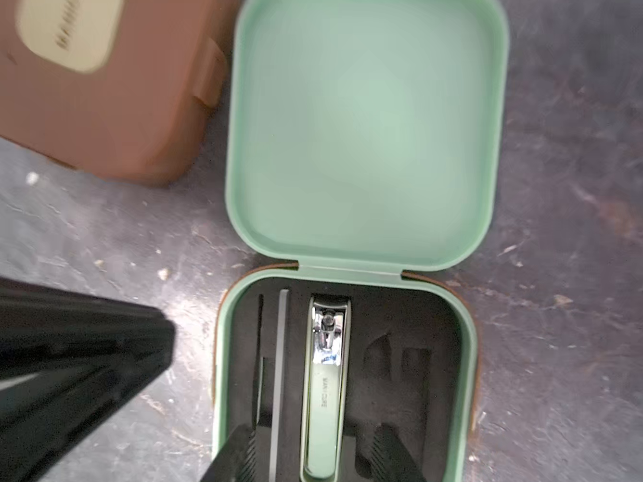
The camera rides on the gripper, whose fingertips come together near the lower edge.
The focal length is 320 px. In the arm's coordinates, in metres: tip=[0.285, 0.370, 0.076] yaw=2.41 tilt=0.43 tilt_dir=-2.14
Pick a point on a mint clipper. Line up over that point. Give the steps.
Mint clipper: at (325, 387)
Where the gripper would land: (325, 382)
Offset right in the image ≈ 0.000 m
Offset up in the image ≈ -0.003 m
Image right, in the arm's axes = (cos(yaw), sin(yaw)) = (cos(2.41), sin(2.41)) = (-0.744, 0.668)
Image up, in the arm's axes = (-sin(yaw), cos(yaw)) = (-0.668, -0.744)
Move = offset right × image right + offset up × image up = 0.000 × (-0.744, 0.668) + (-0.003) × (-0.668, -0.744) = (0.002, 0.002) m
Target = tip + move = (0.285, 0.370) + (0.002, 0.002) = (0.287, 0.372) m
Distance to move = √(0.002² + 0.002²) = 0.003 m
Lined up to begin with (within 0.02 m)? 0.003 < 0.02, so yes
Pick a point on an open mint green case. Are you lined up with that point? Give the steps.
Open mint green case: at (463, 387)
Where the gripper would land: (325, 382)
Offset right in the image ≈ 0.060 m
Offset up in the image ≈ 0.000 m
Image right, in the arm's axes = (cos(yaw), sin(yaw)) = (cos(2.41), sin(2.41)) = (-0.744, 0.668)
Image up, in the arm's axes = (-sin(yaw), cos(yaw)) = (-0.668, -0.744)
Move = offset right × image right + offset up × image up = 0.060 × (-0.744, 0.668) + 0.000 × (-0.668, -0.744) = (-0.045, 0.040) m
Target = tip + move = (0.285, 0.370) + (-0.045, 0.040) = (0.240, 0.410) m
Distance to move = √((-0.045)² + 0.040²) = 0.060 m
Lined up (within 0.02 m)? 0.060 ≥ 0.02, so no
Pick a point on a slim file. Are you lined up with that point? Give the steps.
Slim file: at (279, 387)
Where the gripper would land: (325, 382)
Offset right in the image ≈ -0.021 m
Offset up in the image ≈ -0.003 m
Image right, in the arm's axes = (cos(yaw), sin(yaw)) = (cos(2.41), sin(2.41)) = (-0.744, 0.668)
Image up, in the arm's axes = (-sin(yaw), cos(yaw)) = (-0.668, -0.744)
Move = offset right × image right + offset up × image up = -0.021 × (-0.744, 0.668) + (-0.003) × (-0.668, -0.744) = (0.018, -0.012) m
Target = tip + move = (0.285, 0.370) + (0.018, -0.012) = (0.303, 0.358) m
Distance to move = √(0.018² + (-0.012)²) = 0.022 m
Lined up (within 0.02 m)? 0.022 ≥ 0.02, so no
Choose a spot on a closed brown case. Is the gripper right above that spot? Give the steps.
Closed brown case: at (85, 79)
Where the gripper would land: (325, 382)
Offset right in the image ≈ -0.091 m
Offset up in the image ≈ 0.117 m
Image right, in the arm's axes = (cos(yaw), sin(yaw)) = (cos(2.41), sin(2.41)) = (-0.744, 0.668)
Image up, in the arm's axes = (-sin(yaw), cos(yaw)) = (-0.668, -0.744)
Move = offset right × image right + offset up × image up = -0.091 × (-0.744, 0.668) + 0.117 × (-0.668, -0.744) = (-0.010, -0.148) m
Target = tip + move = (0.285, 0.370) + (-0.010, -0.148) = (0.275, 0.222) m
Distance to move = √((-0.010)² + (-0.148)²) = 0.148 m
Lined up (within 0.02 m)? 0.148 ≥ 0.02, so no
